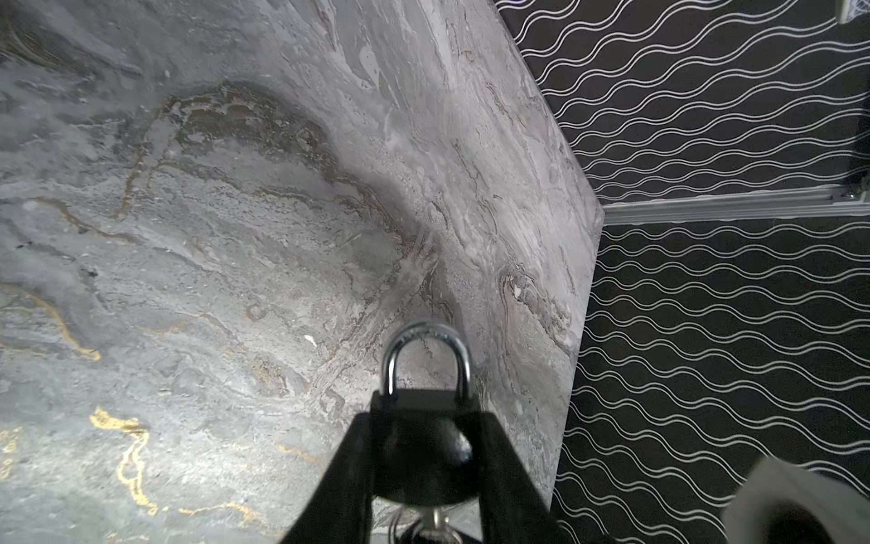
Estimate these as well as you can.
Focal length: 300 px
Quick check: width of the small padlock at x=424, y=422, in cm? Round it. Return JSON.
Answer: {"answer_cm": 3}
